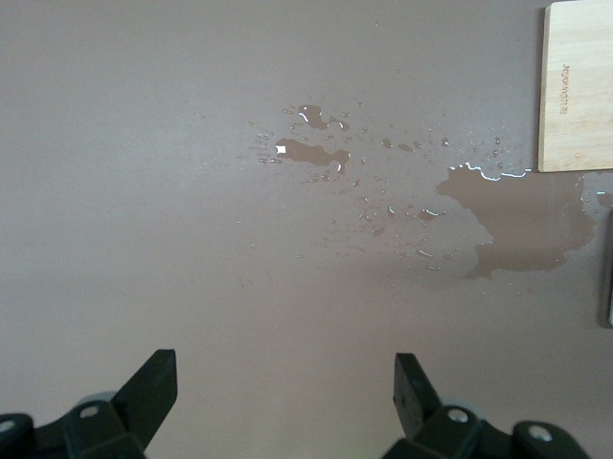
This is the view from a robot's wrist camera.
Input: depth of pixel (x=326, y=159)
Give it in centimeters. Digits only.
Output: 59.0
Input: Give me the range from the camera to pixel (x=47, y=438). Give it in centimeters. Digits only.
Output: 10.0
Input: Does the gap between the lens and pixel (x=586, y=94) exceed 73 cm? (yes/no)
Output: No
Input: Say the depth of pixel (x=588, y=295). Give it in centimeters. Digits only.
Output: 60.6
Input: please estimate depth for pixel (x=252, y=292)
Give it in centimeters. Digits only.
Output: 63.1
Input: From the camera, how far is pixel (x=85, y=175), in centimeters? Digits only.
Output: 61.1
Input: How far does the camera sit from pixel (x=586, y=301), in centimeters? Digits only.
Output: 60.7
Input: In the actual world, pixel (x=588, y=295) is how far from pixel (x=252, y=292), in centimeters? Digits only.
Output: 55.7
